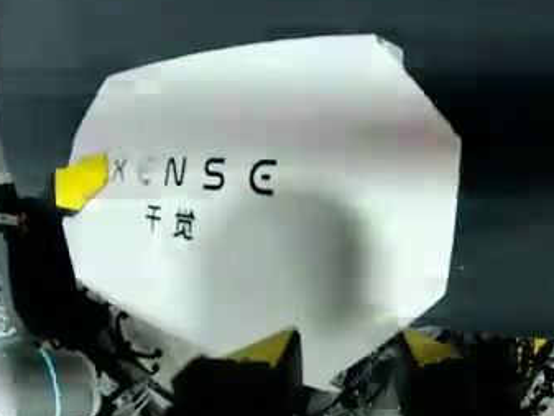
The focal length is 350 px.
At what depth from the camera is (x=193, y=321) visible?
0.538 feet

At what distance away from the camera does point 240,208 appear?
15.2 cm

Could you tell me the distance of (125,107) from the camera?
0.671 feet

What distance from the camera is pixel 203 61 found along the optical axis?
0.579ft

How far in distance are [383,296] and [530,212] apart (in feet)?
0.339

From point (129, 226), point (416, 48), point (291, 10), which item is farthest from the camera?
point (129, 226)

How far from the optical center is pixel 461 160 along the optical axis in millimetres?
159

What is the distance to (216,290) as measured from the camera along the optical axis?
0.513ft

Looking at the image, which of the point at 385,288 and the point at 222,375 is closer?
the point at 222,375

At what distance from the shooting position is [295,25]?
17.3 centimetres

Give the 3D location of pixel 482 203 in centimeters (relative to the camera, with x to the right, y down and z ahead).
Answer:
(11.0, -0.2, 16.2)

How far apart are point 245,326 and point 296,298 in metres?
0.030

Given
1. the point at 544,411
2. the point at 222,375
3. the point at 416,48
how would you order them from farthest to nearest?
the point at 544,411 > the point at 416,48 > the point at 222,375

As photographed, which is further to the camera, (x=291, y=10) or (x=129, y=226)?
(x=129, y=226)

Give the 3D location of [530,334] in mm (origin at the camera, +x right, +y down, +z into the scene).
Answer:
(168, 90, 177)

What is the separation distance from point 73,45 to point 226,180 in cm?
27.4

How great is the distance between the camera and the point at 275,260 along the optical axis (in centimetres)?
14.3

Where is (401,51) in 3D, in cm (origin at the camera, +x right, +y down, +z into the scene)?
(5.9, -7.8, 15.0)

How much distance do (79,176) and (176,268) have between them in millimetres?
101

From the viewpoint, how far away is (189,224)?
0.167 m

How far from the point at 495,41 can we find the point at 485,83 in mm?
22

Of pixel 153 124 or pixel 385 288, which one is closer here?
pixel 385 288

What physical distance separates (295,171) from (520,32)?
0.128 metres
